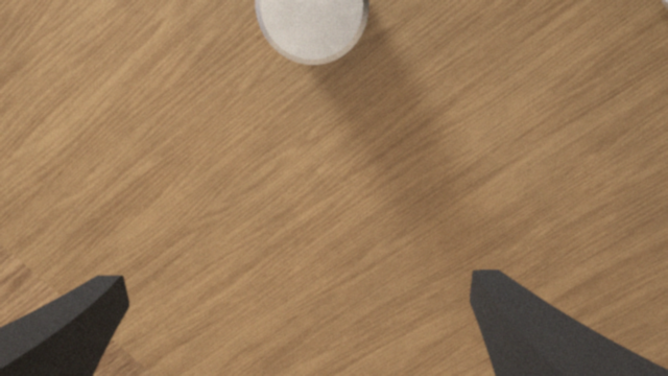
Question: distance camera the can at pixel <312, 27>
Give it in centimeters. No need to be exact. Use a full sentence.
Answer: The z-distance from the camera to the can at pixel <312, 27> is 30 cm.

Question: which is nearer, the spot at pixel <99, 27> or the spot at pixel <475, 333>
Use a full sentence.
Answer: Of the spot at pixel <99, 27> and the spot at pixel <475, 333>, the shallower in depth is the spot at pixel <99, 27>.

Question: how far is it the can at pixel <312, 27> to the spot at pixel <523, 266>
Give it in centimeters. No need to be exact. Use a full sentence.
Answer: Taking depth into account, the can at pixel <312, 27> and the spot at pixel <523, 266> are 34 cm apart.

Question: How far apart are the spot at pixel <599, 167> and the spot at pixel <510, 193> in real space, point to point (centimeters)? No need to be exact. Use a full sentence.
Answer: Taking depth into account, the spot at pixel <599, 167> and the spot at pixel <510, 193> are 9 cm apart.

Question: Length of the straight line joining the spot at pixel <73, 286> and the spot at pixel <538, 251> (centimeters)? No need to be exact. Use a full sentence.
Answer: From the spot at pixel <73, 286> to the spot at pixel <538, 251> it is 51 cm.

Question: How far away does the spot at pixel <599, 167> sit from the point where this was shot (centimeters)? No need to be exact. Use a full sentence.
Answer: The picture puts the spot at pixel <599, 167> at a depth of 44 cm.

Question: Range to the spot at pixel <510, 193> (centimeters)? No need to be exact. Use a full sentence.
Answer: From the viewpoint of this photo, the spot at pixel <510, 193> is 46 cm away.

